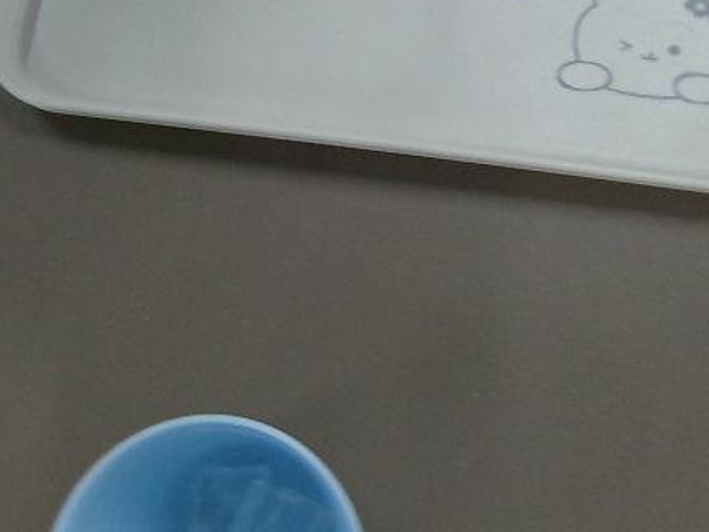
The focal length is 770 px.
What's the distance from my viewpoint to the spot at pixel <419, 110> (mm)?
The spot at pixel <419, 110> sits about 285 millimetres away.
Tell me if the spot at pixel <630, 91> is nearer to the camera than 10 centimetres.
Nope.
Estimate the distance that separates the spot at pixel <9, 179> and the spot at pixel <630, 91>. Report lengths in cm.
About 23.3 centimetres, straight-line.
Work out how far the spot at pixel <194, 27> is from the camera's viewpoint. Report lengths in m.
Depth: 0.291 metres.
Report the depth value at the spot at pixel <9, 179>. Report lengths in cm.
Close to 28.0 centimetres.
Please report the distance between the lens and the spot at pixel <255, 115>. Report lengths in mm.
About 284 millimetres from the camera.
